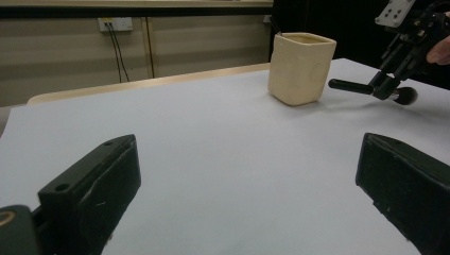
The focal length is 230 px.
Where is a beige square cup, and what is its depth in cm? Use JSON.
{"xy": [304, 50], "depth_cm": 34.7}
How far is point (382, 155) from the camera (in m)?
0.078
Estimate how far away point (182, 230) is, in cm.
19.7
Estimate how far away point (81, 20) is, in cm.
119.8
